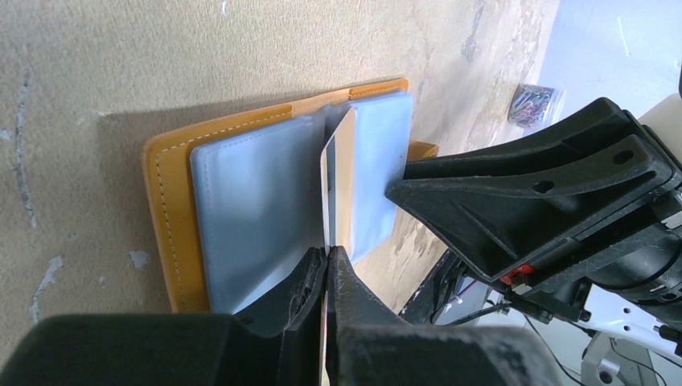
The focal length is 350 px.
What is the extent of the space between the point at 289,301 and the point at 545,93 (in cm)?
47.6

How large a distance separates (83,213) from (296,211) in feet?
0.233

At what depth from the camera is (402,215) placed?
0.898 ft

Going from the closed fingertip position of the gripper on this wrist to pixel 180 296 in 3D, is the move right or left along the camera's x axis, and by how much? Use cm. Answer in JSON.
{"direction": "left", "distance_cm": 4.7}

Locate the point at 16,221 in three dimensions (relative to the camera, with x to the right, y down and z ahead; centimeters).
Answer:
(-7.7, 0.6, 8.0)

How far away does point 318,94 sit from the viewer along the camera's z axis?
0.489 feet

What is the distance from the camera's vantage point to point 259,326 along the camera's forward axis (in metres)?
0.068

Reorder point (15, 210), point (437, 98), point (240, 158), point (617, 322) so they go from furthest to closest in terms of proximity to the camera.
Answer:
point (617, 322) > point (437, 98) > point (240, 158) > point (15, 210)

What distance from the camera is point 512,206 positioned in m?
0.181

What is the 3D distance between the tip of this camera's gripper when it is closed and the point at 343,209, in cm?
2.4

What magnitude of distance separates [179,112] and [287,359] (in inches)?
3.29

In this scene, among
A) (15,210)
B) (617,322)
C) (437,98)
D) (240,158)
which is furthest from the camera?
(617,322)

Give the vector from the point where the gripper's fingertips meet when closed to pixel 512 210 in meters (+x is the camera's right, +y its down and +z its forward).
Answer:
(0.096, -0.018, 0.034)

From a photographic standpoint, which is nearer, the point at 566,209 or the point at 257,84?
the point at 257,84

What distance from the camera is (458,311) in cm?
50.9

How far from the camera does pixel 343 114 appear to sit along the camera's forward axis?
0.489ft

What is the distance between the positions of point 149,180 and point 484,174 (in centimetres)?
17.2

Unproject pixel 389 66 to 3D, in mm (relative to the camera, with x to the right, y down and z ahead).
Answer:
(24, -71, 187)

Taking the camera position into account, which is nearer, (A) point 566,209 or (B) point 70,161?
(B) point 70,161

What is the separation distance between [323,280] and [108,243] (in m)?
0.063

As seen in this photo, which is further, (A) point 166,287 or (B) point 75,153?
(A) point 166,287

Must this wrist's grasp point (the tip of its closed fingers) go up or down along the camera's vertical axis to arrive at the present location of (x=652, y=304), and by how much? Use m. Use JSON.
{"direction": "down", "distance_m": 0.037}

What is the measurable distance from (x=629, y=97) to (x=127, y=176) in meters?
0.686

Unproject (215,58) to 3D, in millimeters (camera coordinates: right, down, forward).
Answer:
(-40, -43, 106)

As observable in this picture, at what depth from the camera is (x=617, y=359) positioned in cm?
75.8

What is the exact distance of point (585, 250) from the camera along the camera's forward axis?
0.567 ft

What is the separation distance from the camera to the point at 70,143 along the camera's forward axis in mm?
83
